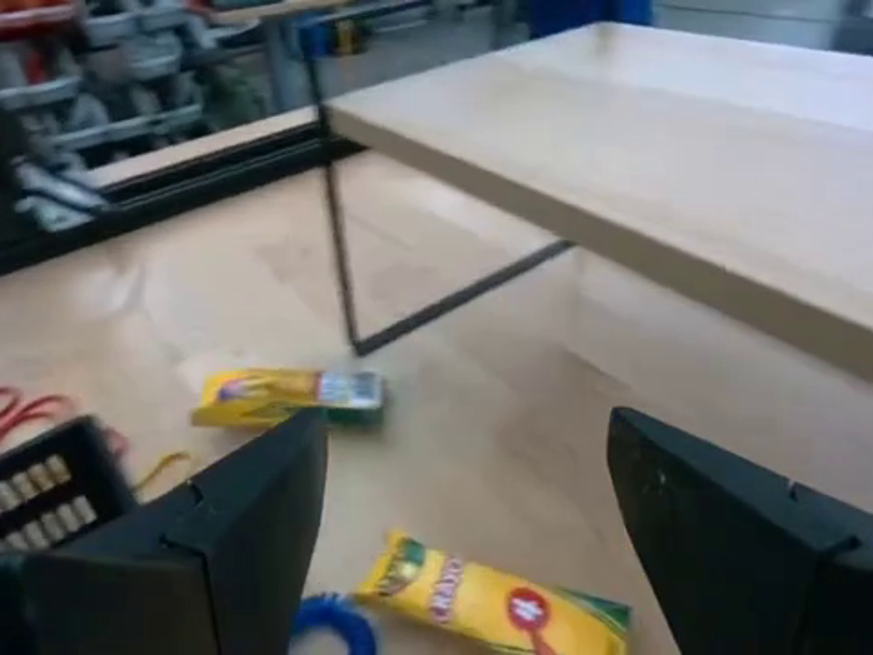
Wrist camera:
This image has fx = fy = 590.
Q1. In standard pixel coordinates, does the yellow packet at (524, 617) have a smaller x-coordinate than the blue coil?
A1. No

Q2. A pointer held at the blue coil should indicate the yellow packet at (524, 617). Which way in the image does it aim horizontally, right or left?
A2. Right

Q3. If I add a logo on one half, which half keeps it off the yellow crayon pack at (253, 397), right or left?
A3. Right

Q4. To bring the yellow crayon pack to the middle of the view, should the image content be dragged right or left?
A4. Right

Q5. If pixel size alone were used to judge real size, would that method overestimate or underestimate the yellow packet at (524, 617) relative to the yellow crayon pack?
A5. Overestimate

